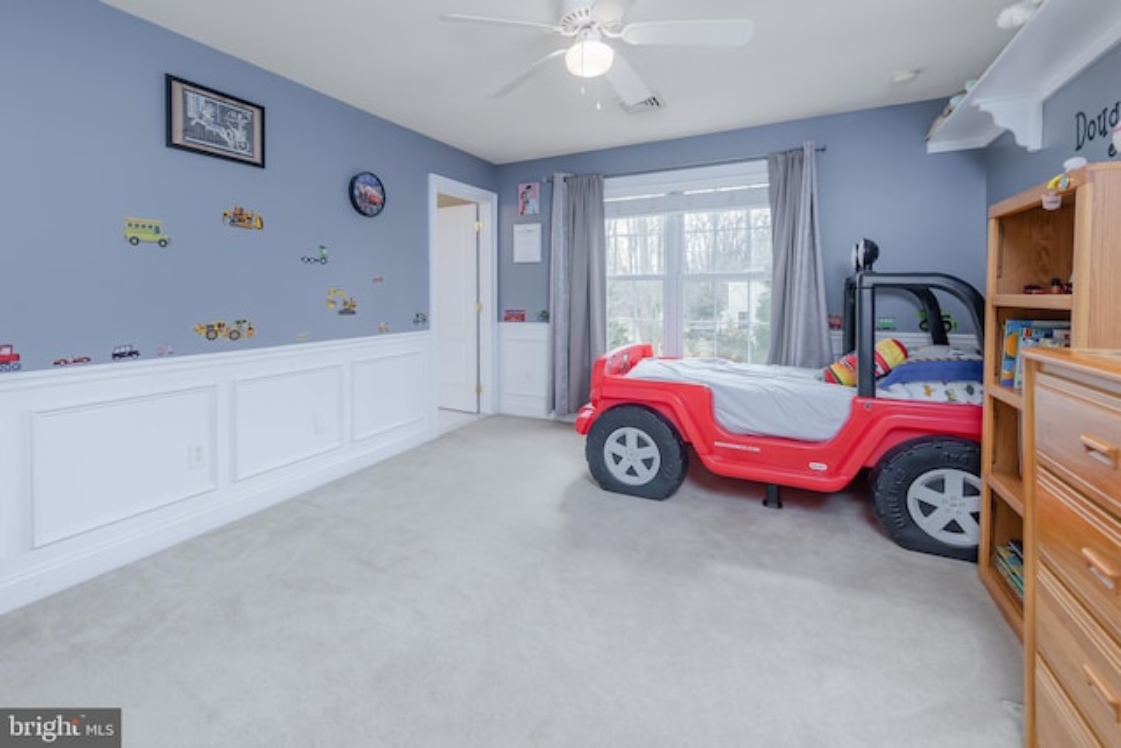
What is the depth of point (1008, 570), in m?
1.88
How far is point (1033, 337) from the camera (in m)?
1.84
